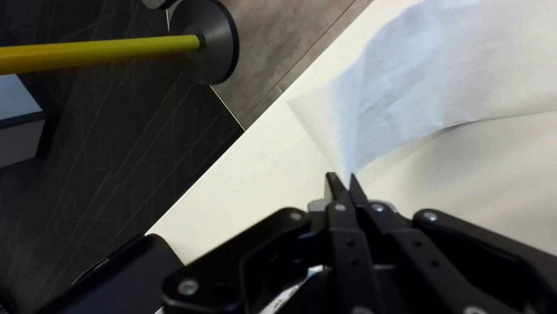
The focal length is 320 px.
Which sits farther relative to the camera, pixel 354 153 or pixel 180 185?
pixel 180 185

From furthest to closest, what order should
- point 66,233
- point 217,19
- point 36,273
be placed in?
point 36,273, point 66,233, point 217,19

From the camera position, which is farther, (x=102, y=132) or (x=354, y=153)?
(x=102, y=132)

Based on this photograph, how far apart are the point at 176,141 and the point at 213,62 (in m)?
0.595

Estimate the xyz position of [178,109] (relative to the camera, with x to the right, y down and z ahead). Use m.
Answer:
(-0.540, -0.257, 1.675)

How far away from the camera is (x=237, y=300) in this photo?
8.7 cm

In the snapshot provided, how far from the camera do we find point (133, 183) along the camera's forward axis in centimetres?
216.8

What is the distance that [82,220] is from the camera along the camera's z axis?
282.5cm

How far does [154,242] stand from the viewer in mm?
427

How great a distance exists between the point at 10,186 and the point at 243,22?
360.6 centimetres

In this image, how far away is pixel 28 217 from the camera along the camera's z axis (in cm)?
349.5

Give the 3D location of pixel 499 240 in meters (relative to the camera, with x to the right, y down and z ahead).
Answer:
(0.072, 0.027, 0.105)

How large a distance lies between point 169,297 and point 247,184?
0.769ft

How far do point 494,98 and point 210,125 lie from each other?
4.905ft

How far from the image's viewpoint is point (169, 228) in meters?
0.416

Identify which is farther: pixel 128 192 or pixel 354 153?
pixel 128 192

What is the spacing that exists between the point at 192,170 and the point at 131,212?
0.856 meters

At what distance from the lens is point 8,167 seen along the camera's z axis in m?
3.261

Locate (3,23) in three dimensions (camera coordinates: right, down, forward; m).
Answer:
(-2.038, -0.989, 2.347)

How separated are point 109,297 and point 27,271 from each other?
5.254 m

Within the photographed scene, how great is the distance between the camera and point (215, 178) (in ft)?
1.105

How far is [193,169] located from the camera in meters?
1.789

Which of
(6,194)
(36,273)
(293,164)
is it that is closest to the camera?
(293,164)
